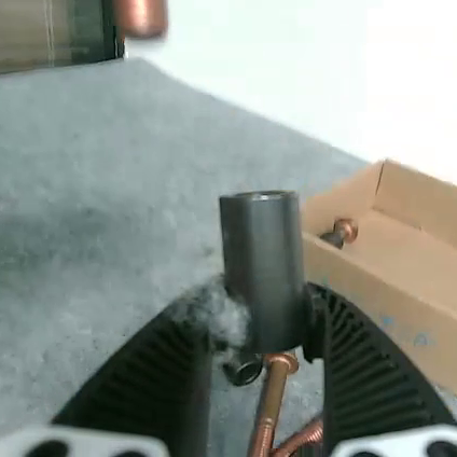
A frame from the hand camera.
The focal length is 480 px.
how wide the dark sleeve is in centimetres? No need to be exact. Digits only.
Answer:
2
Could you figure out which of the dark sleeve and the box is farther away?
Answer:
box
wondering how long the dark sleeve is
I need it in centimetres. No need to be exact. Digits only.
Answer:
4
